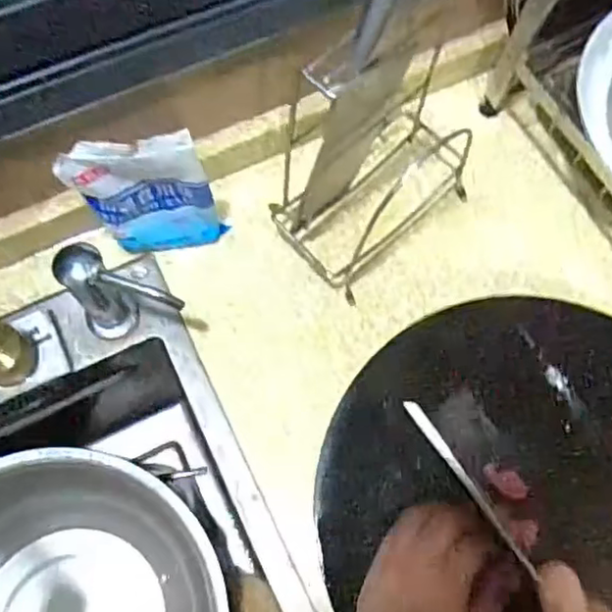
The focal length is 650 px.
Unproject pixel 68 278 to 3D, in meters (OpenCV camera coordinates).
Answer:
(-0.177, -0.021, 0.486)

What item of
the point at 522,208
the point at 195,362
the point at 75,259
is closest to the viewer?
the point at 75,259

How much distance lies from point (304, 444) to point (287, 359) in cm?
7.7

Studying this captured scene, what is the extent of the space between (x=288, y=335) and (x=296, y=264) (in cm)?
6.8

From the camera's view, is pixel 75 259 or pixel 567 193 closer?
pixel 75 259

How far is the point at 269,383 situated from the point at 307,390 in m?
0.034

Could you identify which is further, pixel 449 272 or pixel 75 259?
pixel 449 272

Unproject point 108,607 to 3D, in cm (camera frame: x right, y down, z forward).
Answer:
(-22.1, 33.8, 73.3)

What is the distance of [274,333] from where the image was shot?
59.1 cm

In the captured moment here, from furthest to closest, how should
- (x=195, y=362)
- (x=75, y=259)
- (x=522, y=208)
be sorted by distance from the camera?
(x=522, y=208) > (x=195, y=362) > (x=75, y=259)

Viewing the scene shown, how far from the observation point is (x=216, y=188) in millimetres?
618

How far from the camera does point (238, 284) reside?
0.599m

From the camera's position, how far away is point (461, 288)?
606 millimetres

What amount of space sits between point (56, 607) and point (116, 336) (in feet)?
1.065

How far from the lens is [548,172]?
0.649 m

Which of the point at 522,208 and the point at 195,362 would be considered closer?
the point at 195,362

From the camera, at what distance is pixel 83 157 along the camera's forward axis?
48.7 cm

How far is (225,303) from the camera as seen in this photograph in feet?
1.946

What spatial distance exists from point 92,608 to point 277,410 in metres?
0.356

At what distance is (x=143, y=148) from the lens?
476 millimetres

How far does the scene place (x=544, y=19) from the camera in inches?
21.63

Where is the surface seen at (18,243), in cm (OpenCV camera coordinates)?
(-29.1, -6.3, 66.2)

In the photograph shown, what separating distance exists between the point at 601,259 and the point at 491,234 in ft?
0.350
